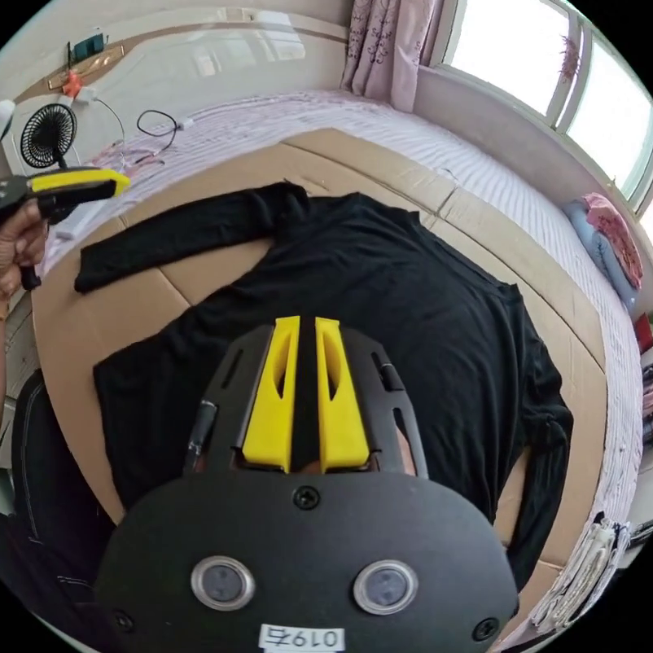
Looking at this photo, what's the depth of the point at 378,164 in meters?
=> 0.582 metres
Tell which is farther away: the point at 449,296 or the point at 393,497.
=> the point at 449,296
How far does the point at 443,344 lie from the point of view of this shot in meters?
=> 0.308 metres
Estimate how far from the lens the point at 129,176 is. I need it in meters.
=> 0.448 metres
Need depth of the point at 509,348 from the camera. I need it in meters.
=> 0.325 metres
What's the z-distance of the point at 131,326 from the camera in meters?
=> 0.252 metres
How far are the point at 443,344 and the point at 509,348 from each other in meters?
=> 0.149 metres
